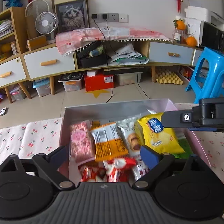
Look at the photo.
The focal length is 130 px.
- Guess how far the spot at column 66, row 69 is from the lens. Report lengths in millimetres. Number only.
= 828
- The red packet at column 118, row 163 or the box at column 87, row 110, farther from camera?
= box
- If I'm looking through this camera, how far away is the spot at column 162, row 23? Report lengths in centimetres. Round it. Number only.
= 93
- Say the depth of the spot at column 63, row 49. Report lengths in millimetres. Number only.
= 722
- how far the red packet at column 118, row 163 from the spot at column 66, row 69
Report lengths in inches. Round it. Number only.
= 32
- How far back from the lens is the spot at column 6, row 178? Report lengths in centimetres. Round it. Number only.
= 5
